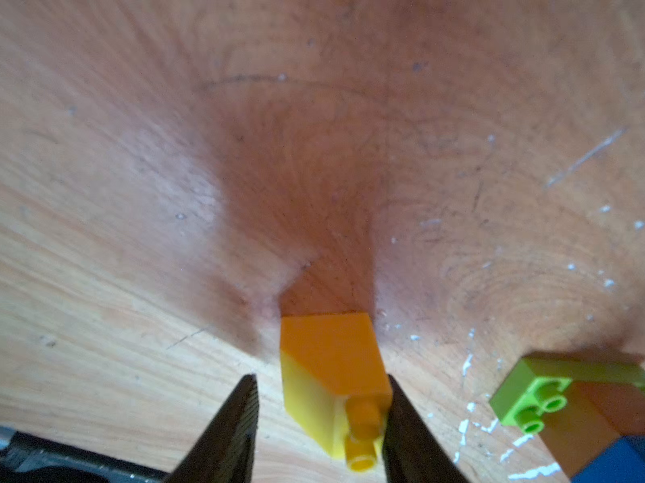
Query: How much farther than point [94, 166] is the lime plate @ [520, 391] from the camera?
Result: 54mm
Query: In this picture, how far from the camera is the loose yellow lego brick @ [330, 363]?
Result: 83mm
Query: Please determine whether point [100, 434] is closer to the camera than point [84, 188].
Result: no
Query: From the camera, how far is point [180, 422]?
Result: 120mm
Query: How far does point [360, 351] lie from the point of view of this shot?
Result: 86mm
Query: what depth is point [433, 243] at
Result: 88mm
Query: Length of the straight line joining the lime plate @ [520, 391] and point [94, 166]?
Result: 171mm
